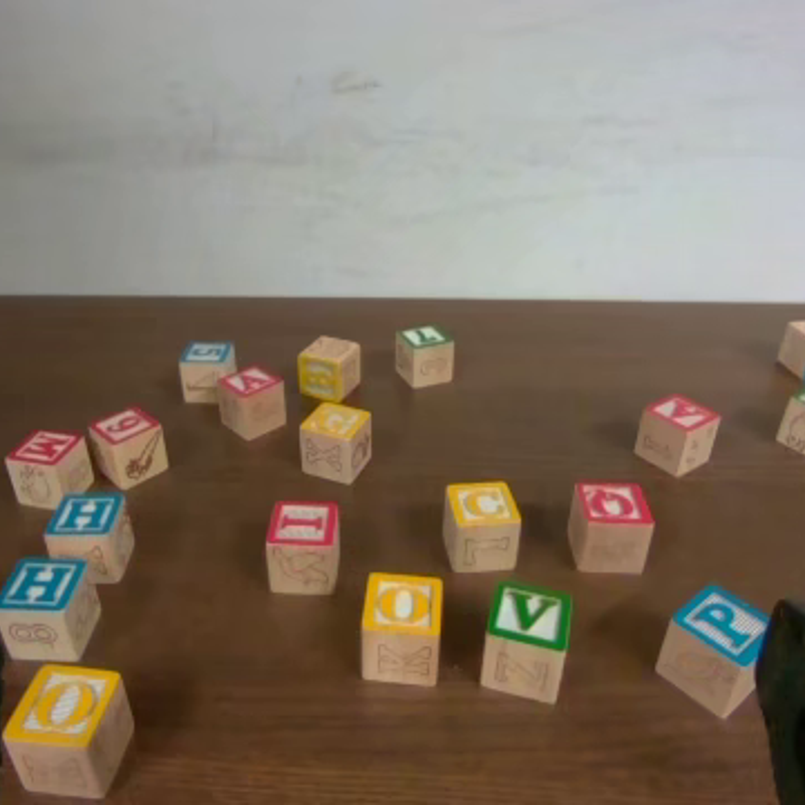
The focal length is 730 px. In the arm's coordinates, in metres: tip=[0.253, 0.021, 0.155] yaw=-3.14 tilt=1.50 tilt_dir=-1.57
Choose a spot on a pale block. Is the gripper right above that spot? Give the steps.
Pale block: at (50, 466)
Where the gripper would land: below the picture
Offset right in the picture ≈ -0.156 m
Offset up in the picture ≈ 0.235 m
Picture right, in the arm's axes = (cos(yaw), sin(yaw)) = (cos(-3.14), sin(-3.14)) = (-1.000, -0.002)
Picture up, in the arm's axes = (-sin(yaw), cos(yaw)) = (0.002, -1.000)
Move = offset right * picture right + offset up * picture up = -0.156 * (-1.000, -0.002) + 0.235 * (0.002, -1.000) = (0.156, -0.235) m
Target = tip + move = (0.253, 0.021) + (0.156, -0.235) = (0.409, -0.214) m
Length of the move = sqrt(0.156^2 + (-0.235)^2) = 0.282 m
Lined up (within 0.02 m)? 0.282 >= 0.02, so no
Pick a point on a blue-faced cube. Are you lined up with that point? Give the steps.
Blue-faced cube: at (45, 607)
Where the gripper would land: below the picture
Offset right in the picture ≈ -0.123 m
Offset up in the picture ≈ 0.140 m
Picture right, in the arm's axes = (cos(yaw), sin(yaw)) = (cos(-3.14), sin(-3.14)) = (-1.000, -0.002)
Picture up, in the arm's axes = (-sin(yaw), cos(yaw)) = (0.002, -1.000)
Move = offset right * picture right + offset up * picture up = -0.123 * (-1.000, -0.002) + 0.140 * (0.002, -1.000) = (0.123, -0.140) m
Target = tip + move = (0.253, 0.021) + (0.123, -0.140) = (0.376, -0.119) m
Length of the move = sqrt(0.123^2 + (-0.140)^2) = 0.186 m
Lined up (within 0.02 m)? 0.186 >= 0.02, so no
